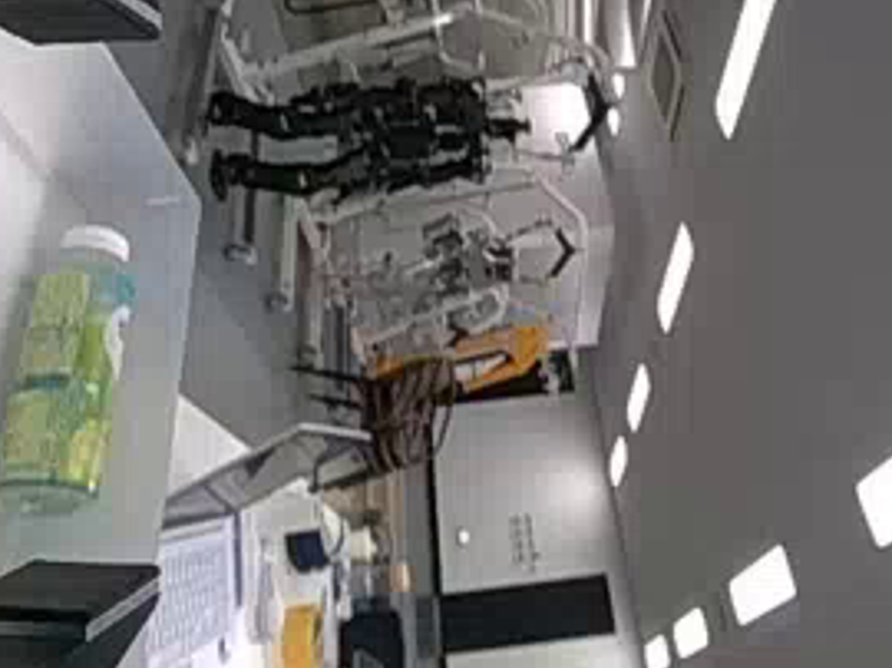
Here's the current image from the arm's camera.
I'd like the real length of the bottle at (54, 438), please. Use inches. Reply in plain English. The actual length of the bottle at (54, 438) is close to 7.3 in.
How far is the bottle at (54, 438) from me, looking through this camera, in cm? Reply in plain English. The depth of the bottle at (54, 438) is 39.6 cm.
